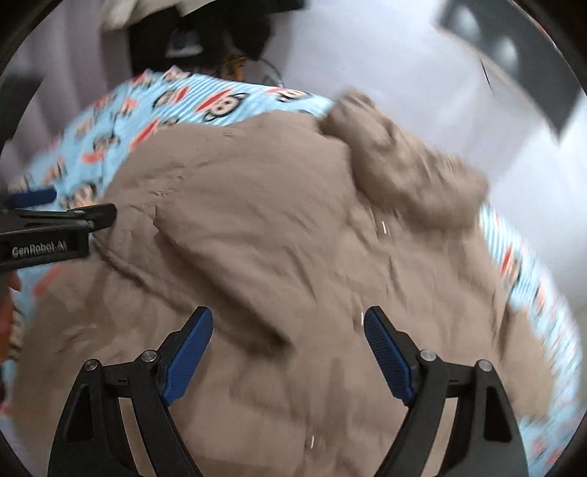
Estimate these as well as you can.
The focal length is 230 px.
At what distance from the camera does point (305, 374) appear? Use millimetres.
Depth: 124 mm.

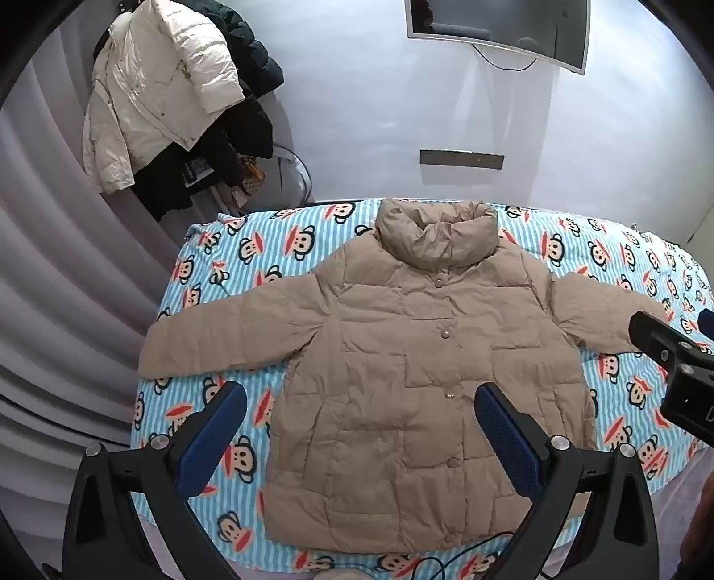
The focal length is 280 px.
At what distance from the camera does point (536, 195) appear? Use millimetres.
Depth: 1217 mm.

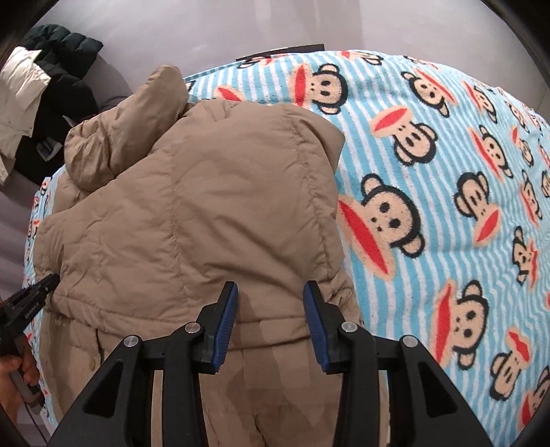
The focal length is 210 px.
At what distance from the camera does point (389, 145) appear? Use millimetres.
Depth: 169 mm.

